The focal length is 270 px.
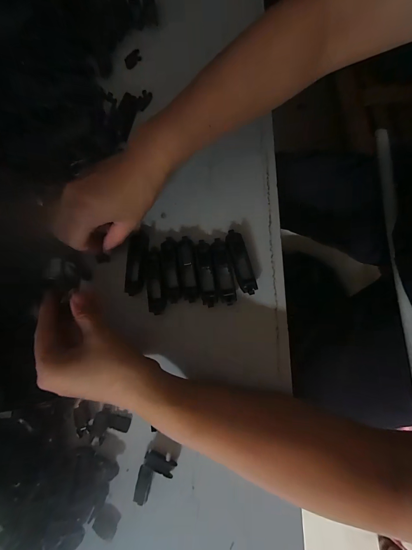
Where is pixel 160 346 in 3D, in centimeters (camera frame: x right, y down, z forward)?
(-4.7, 7.4, 28.1)

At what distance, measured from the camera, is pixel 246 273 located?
0.943ft

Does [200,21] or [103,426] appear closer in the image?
[103,426]

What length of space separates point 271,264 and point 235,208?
3.15 inches

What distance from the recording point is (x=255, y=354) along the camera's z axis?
0.27m

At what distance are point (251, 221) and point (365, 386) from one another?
280 mm

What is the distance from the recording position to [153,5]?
17.01 inches

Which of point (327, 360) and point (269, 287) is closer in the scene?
point (269, 287)

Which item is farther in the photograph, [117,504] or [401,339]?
[401,339]

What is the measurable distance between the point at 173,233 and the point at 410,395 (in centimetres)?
36.4

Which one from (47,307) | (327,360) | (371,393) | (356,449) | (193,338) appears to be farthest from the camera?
(327,360)

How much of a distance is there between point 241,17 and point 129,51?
196 millimetres

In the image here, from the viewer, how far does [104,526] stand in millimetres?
233

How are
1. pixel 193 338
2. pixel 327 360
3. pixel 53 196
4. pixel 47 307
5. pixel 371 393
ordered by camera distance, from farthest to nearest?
1. pixel 327 360
2. pixel 371 393
3. pixel 53 196
4. pixel 193 338
5. pixel 47 307

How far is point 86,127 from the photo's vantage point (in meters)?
0.35

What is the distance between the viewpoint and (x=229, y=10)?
42.8 centimetres

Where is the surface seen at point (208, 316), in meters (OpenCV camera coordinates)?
(0.003, 0.044, 0.289)

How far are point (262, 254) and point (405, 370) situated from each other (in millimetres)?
262

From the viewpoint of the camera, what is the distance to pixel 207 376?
0.875ft

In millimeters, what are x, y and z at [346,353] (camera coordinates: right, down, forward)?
(208, 117, 400)

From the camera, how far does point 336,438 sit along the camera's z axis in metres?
0.20

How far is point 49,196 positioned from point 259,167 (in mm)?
259

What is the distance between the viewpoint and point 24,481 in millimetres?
231
